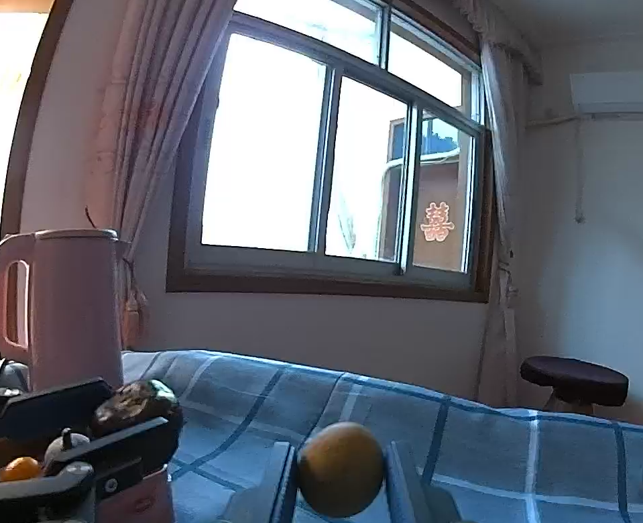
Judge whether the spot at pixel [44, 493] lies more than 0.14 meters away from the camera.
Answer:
No.
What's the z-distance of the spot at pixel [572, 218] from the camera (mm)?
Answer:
Maybe 2238 millimeters.
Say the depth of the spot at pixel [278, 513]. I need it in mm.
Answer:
It's roughly 78 millimeters from the lens.
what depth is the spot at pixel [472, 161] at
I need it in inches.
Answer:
Depth: 92.3 inches.
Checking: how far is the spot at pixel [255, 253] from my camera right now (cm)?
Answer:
I'd say 148.9 centimeters.
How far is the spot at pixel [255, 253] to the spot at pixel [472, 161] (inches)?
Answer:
Straight line: 60.9 inches.
